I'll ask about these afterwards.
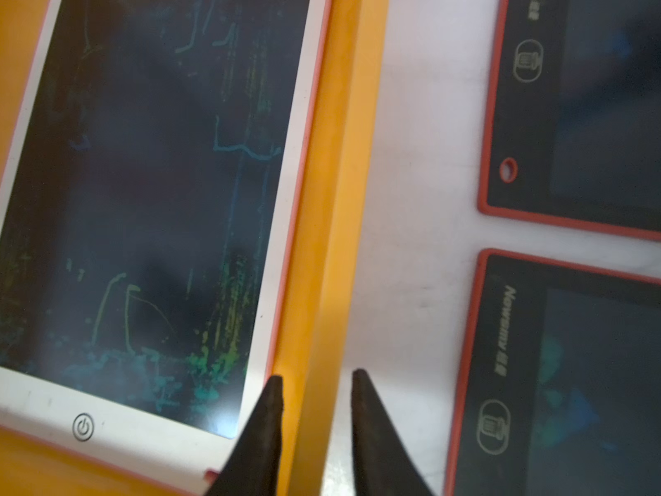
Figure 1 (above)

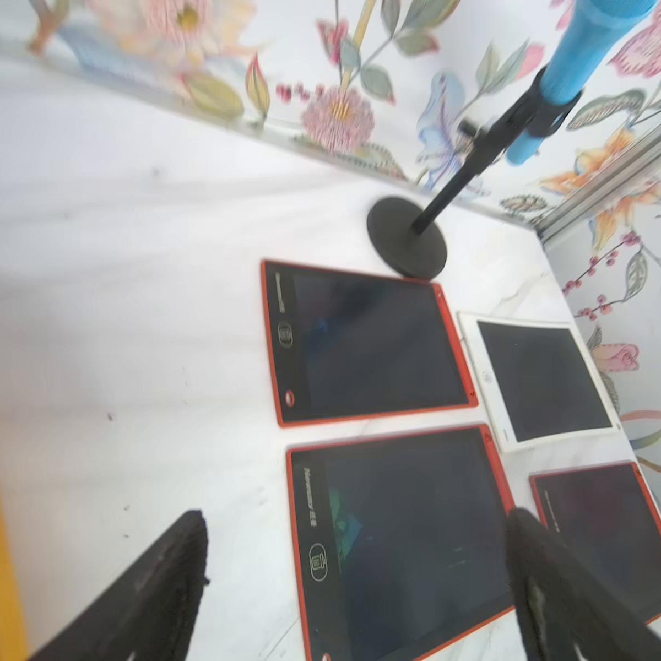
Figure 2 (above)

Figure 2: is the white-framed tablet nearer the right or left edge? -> right
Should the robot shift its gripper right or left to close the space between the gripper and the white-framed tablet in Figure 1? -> left
